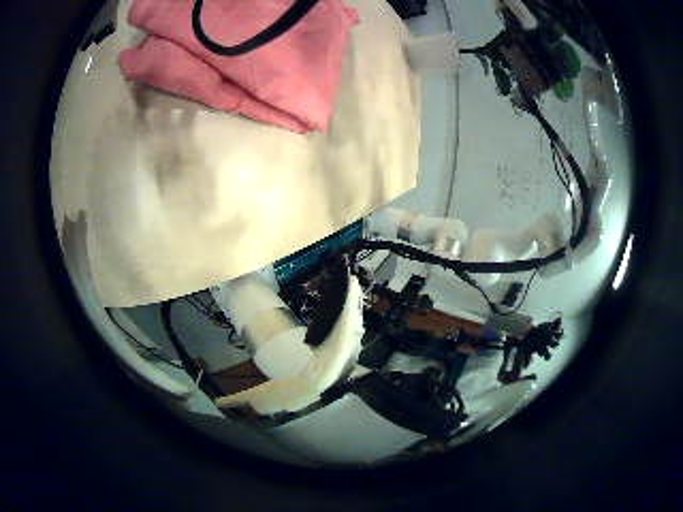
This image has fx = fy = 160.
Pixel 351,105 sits 343 mm from the camera.
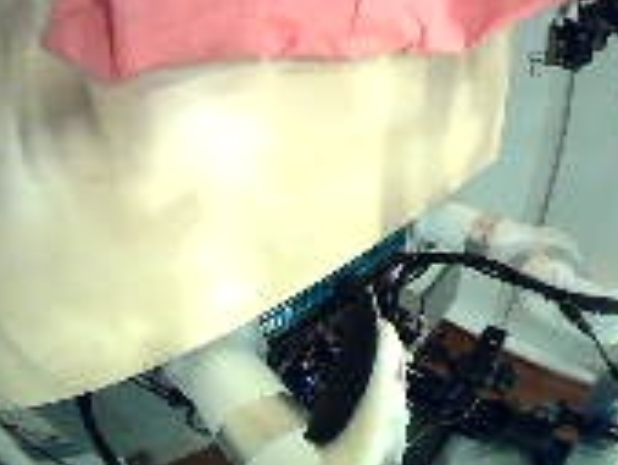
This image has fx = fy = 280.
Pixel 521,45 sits 701 mm from the camera.
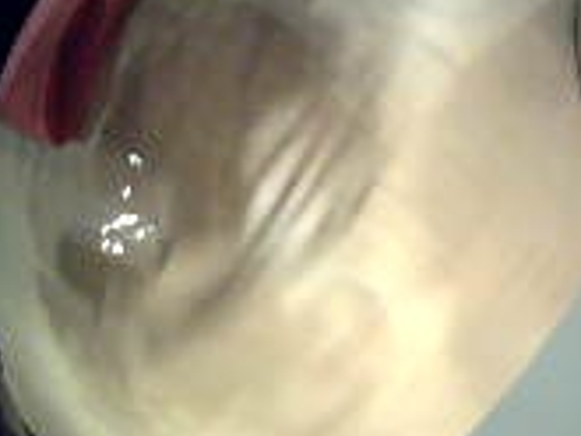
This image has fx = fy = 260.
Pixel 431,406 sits 140 mm from the camera.
